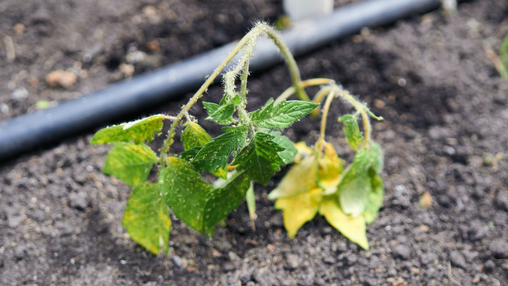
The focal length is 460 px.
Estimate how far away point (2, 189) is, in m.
0.287
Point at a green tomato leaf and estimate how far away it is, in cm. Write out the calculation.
Pixel: (184, 191)
Edges: (170, 156), (200, 230)
Apparent size = sqrt((200 - 170)^2 + (230 - 156)^2) = 80 px
Physical size: about 3.8 cm
Depth = focal length * physical size / apparent size = 460 * 3.8 / 80 = 21.9 cm
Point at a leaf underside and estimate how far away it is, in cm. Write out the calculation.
Pixel: (130, 131)
Edges: (90, 141), (162, 123)
Apparent size = sqrt((162 - 90)^2 + (141 - 123)^2) = 74 px
Physical size: about 3.4 cm
Depth = focal length * physical size / apparent size = 460 * 3.4 / 74 = 21.1 cm
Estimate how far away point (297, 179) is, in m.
0.265
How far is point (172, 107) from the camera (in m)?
0.345
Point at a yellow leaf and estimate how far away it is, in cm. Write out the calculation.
Pixel: (344, 222)
Edges: (322, 201), (368, 243)
Apparent size = sqrt((368 - 322)^2 + (243 - 201)^2) = 62 px
Physical size: about 3.5 cm
Depth = focal length * physical size / apparent size = 460 * 3.5 / 62 = 26.0 cm
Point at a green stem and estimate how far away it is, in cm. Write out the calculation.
Pixel: (202, 90)
Edges: (160, 163), (259, 25)
Apparent size = sqrt((259 - 160)^2 + (163 - 25)^2) = 170 px
Physical size: about 7.6 cm
Depth = focal length * physical size / apparent size = 460 * 7.6 / 170 = 20.6 cm
